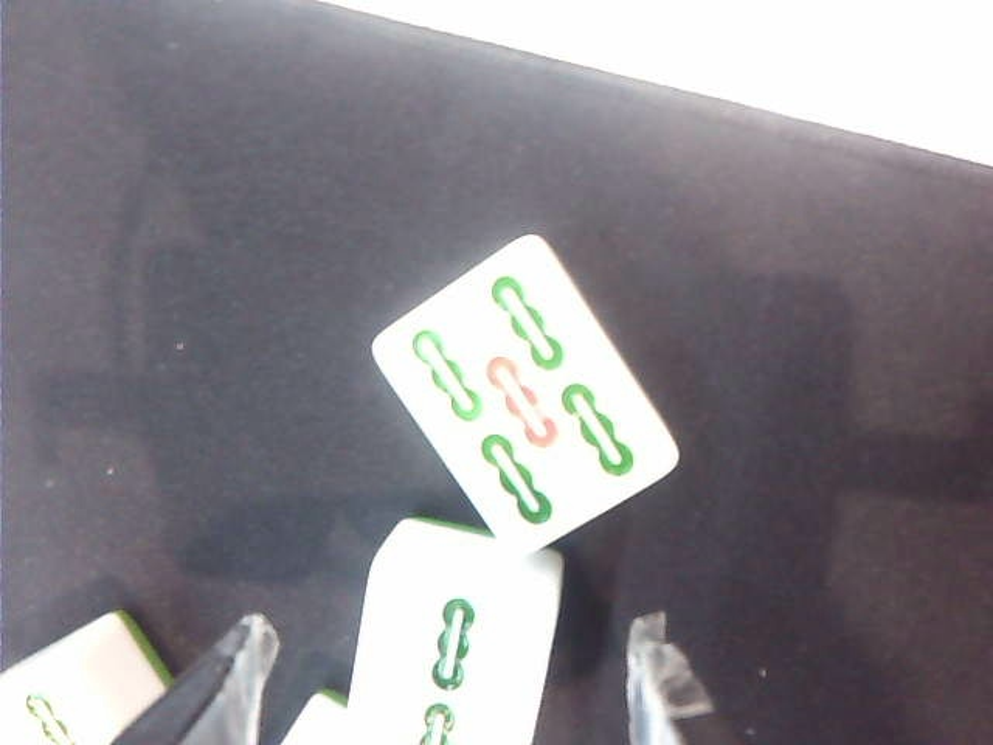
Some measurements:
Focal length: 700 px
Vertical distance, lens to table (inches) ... 5
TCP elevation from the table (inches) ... 2
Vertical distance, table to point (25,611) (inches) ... 0
